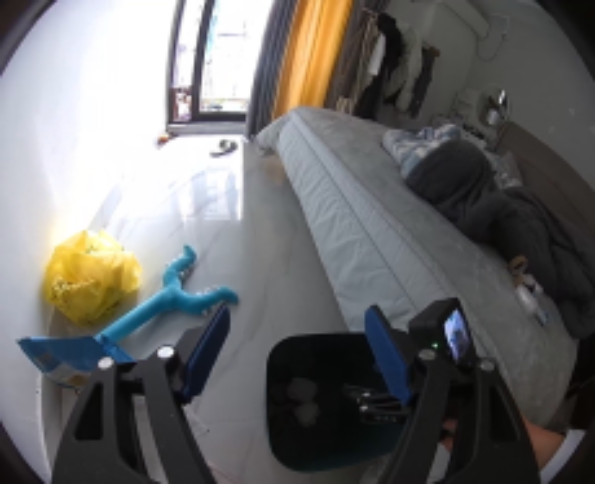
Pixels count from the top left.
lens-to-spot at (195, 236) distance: 83.4 centimetres.
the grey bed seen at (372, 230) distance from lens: 42.1 centimetres.
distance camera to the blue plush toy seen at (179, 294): 59.1 centimetres.
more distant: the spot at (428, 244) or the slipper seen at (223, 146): The slipper seen at (223, 146).
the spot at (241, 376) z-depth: 51.2 centimetres.
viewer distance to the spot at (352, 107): 148.6 centimetres.
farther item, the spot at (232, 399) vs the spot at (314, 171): The spot at (314, 171).
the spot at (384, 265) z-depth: 37.8 centimetres.
